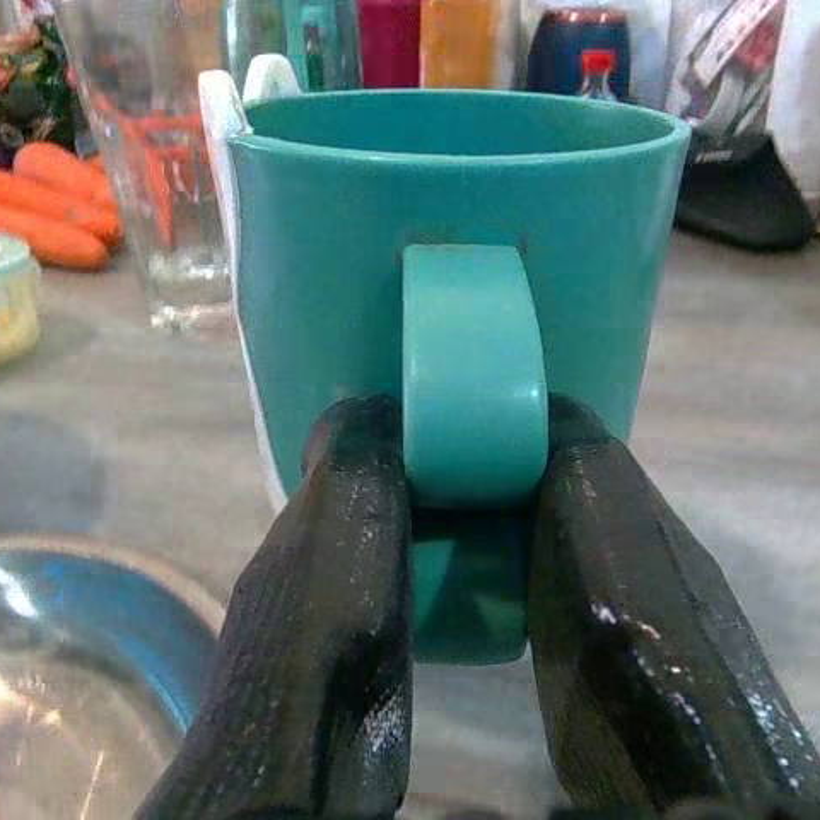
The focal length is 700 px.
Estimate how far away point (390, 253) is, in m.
0.094
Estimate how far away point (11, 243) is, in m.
0.330
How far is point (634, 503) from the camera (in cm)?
6.8
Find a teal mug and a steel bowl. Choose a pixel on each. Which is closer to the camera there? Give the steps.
Teal mug: pixel (451, 251), depth ≈ 9.0 cm
Steel bowl: pixel (57, 656), depth ≈ 15.8 cm
Compare the depths: 9.0 < 15.8
Closer to the camera: teal mug
